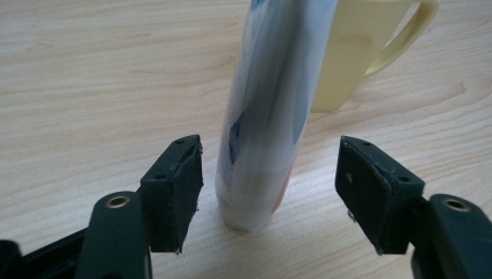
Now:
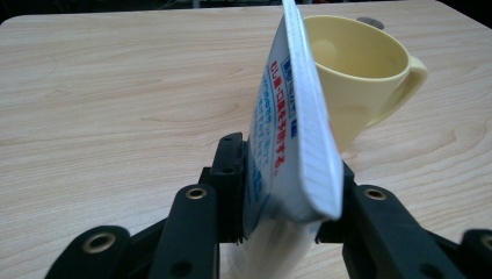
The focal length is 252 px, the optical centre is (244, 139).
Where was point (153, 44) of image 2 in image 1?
[143, 0]
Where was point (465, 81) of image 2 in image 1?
[477, 35]
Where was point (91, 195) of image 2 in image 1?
[77, 144]
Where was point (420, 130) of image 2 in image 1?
[427, 82]
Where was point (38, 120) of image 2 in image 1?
[20, 72]
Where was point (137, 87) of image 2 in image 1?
[126, 41]
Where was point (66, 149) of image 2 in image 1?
[50, 100]
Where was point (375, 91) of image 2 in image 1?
[381, 14]
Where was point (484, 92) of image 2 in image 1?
out of view
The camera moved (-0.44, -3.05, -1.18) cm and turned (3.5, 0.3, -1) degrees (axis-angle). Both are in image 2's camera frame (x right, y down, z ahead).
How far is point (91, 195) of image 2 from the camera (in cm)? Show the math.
Same point in image 1: (77, 144)
Lens distortion: small
Corrected for the turn = (77, 144) rotated by (-3.5, -0.3, 1) degrees = (74, 157)
Disparity in y = 157 - 195 = -38 px
Pixels from centre = 157 - 139 = 18 px
Depth = (focal length * move down - pixels from centre * move ahead) / disparity = (252 * (-3.05) - 18 * (-1.18)) / (-38) = (-768.6 - (-21.24)) / (-38) = -747.36 / (-38) = 19.7 cm
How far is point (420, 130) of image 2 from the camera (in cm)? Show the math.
Same point in image 1: (427, 82)
Lens distortion: small
Corrected for the turn = (427, 82) rotated by (-3.5, -0.3, 1) degrees = (424, 101)
Disparity in y = 101 - 130 = -29 px
Pixels from centre = 101 - 139 = -38 px
Depth = (focal length * move down - pixels from centre * move ahead) / disparity = (252 * (-3.05) - (-38) * (-1.18)) / (-29) = (-768.6 - 44.84) / (-29) = -813.44 / (-29) = 28.0 cm
